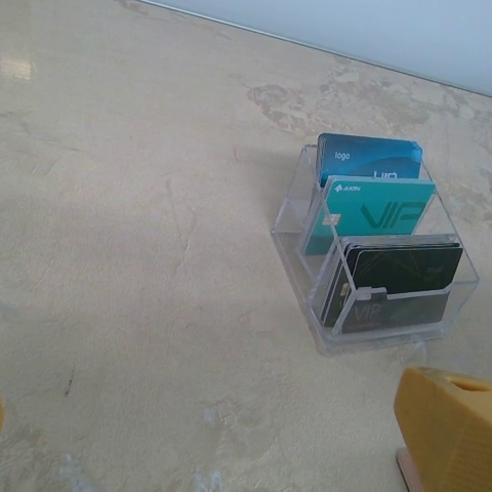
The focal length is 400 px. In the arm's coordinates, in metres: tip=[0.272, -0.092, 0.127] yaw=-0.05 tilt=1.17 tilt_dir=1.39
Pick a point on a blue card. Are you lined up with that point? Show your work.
Blue card: at (369, 159)
Going straight down, the gripper lands at: (121, 474)
Error right in the image ≈ 0.135 m
Error up in the image ≈ 0.181 m
Image right, in the arm's axes = (cos(yaw), sin(yaw)) = (cos(-0.05), sin(-0.05)) = (0.999, -0.050)
Image up, in the arm's axes = (-sin(yaw), cos(yaw)) = (0.050, 0.999)
Move = error right × image right + error up × image up = 0.135 × (0.999, -0.050) + 0.181 × (0.050, 0.999) = (0.144, 0.174) m
New position = tip + move = (0.272, -0.092) + (0.144, 0.174) = (0.416, 0.082) m
Distance to move = √(0.144² + 0.174²) = 0.226 m
Lined up (within 0.02 m)? 0.226 ≥ 0.02, so no
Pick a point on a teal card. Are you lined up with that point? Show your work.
Teal card: at (379, 210)
Going straight down, the gripper lands at: (121, 474)
Error right in the image ≈ 0.145 m
Error up in the image ≈ 0.150 m
Image right, in the arm's axes = (cos(yaw), sin(yaw)) = (cos(-0.05), sin(-0.05)) = (0.999, -0.050)
Image up, in the arm's axes = (-sin(yaw), cos(yaw)) = (0.050, 0.999)
Move = error right × image right + error up × image up = 0.145 × (0.999, -0.050) + 0.150 × (0.050, 0.999) = (0.152, 0.143) m
New position = tip + move = (0.272, -0.092) + (0.152, 0.143) = (0.424, 0.051) m
Distance to move = √(0.152² + 0.143²) = 0.209 m
Lined up (within 0.02 m)? 0.209 ≥ 0.02, so no
